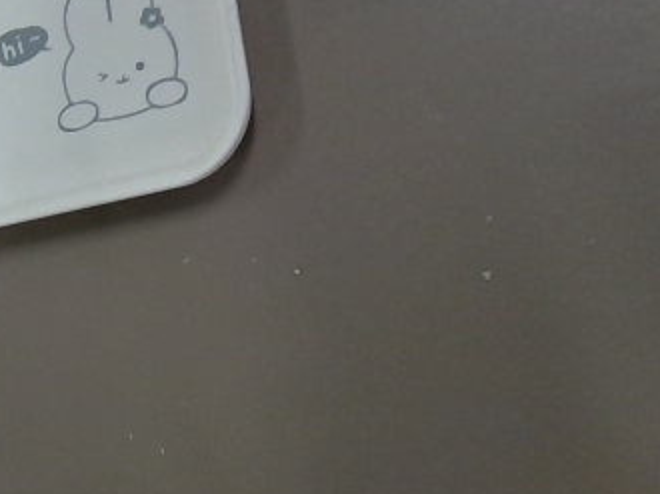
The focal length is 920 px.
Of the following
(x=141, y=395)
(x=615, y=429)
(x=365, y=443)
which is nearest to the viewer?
(x=615, y=429)

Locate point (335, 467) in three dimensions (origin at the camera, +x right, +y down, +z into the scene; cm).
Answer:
(0.2, 8.1, 34.8)

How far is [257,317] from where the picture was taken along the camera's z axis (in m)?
0.359

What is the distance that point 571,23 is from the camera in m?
0.337

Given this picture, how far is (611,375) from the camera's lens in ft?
1.070

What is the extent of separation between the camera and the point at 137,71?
37.7cm

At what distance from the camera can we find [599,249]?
0.329 m

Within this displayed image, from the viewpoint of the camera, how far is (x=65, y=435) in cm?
37.6

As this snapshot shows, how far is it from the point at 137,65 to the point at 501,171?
0.155 metres

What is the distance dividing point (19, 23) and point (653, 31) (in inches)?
10.18

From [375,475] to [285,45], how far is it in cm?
16.8

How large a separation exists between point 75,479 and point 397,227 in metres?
0.166

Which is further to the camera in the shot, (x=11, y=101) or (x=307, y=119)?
(x=11, y=101)

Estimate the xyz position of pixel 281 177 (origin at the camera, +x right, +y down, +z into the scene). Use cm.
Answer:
(-1.9, -2.7, 36.0)

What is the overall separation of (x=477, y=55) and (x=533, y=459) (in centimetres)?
14.6

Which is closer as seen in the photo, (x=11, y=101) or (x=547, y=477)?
(x=547, y=477)

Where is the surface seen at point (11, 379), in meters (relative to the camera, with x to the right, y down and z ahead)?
(-0.134, 0.056, 0.384)

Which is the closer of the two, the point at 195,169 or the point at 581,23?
the point at 581,23

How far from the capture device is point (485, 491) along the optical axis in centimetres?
33.4

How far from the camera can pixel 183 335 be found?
36.6 cm

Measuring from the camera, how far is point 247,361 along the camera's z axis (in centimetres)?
35.9

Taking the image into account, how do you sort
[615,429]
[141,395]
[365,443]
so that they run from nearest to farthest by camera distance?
[615,429], [365,443], [141,395]

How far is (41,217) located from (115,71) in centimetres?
6.8
